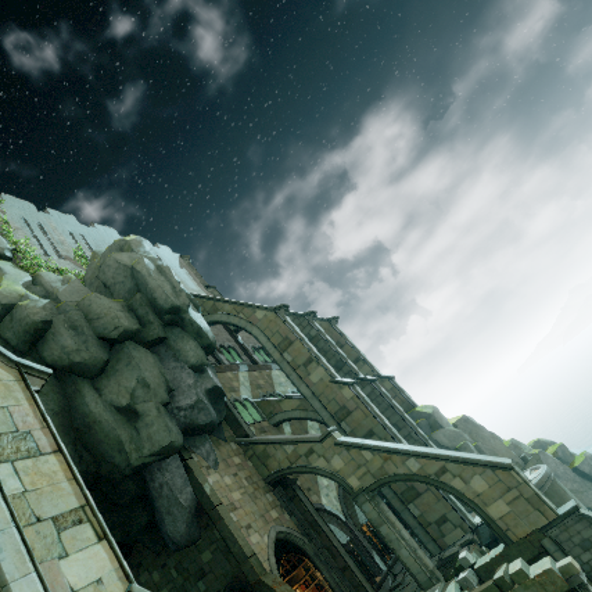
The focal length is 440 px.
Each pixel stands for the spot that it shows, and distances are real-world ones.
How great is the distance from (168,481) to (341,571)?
904cm

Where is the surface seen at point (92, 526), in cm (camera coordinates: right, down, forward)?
(-397, 449, 799)

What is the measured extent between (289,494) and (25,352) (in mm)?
13844

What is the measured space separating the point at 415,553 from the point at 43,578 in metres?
15.8

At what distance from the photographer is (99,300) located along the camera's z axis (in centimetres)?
2009

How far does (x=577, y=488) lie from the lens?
94.7 feet

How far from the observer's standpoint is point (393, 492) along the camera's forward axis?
22.6m

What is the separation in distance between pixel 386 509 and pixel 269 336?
12111 mm

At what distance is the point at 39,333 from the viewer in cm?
1855

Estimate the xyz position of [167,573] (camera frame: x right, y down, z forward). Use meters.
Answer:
(-5.85, 12.58, 18.51)

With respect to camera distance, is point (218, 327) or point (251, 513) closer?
point (251, 513)

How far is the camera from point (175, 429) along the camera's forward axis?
18742 mm

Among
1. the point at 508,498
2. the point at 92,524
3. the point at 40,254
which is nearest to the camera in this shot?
the point at 92,524

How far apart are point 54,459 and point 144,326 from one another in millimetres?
12797

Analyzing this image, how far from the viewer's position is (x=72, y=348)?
1854 centimetres

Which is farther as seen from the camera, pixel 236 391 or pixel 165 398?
pixel 236 391

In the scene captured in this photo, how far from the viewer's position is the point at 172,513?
17680mm

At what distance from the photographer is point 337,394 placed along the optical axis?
24.7 m

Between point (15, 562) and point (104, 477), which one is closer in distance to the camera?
point (15, 562)

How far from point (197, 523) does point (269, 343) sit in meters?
11.6

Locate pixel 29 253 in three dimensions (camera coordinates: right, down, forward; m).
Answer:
(-14.91, -2.26, 24.42)

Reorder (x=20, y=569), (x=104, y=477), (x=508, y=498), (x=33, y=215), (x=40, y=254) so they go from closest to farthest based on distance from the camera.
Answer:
(x=20, y=569), (x=508, y=498), (x=104, y=477), (x=40, y=254), (x=33, y=215)

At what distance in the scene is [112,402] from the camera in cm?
1843
